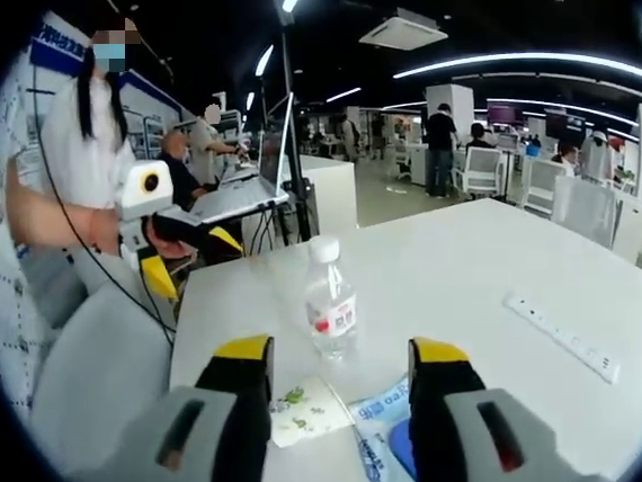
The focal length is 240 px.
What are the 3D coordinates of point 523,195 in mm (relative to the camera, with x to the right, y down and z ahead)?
(1954, -440, 1645)

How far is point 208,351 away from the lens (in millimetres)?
325

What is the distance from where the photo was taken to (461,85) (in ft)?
13.558

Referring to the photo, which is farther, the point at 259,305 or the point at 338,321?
the point at 259,305

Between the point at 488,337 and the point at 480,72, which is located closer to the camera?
the point at 488,337

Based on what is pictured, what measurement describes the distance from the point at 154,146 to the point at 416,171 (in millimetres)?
4412

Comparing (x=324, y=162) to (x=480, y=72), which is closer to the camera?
(x=324, y=162)

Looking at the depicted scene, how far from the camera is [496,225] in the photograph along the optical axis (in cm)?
60.8

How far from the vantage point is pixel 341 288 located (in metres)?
0.251

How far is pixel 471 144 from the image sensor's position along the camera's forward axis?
2230 mm

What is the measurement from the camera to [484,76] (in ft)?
10.937

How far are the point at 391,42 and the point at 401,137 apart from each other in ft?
9.165

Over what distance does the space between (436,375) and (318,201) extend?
2.034 m

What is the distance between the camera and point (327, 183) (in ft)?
6.596

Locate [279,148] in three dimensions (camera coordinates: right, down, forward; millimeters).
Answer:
(-98, -214, 513)

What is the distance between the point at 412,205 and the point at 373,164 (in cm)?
232.1

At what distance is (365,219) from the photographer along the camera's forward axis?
9.173ft
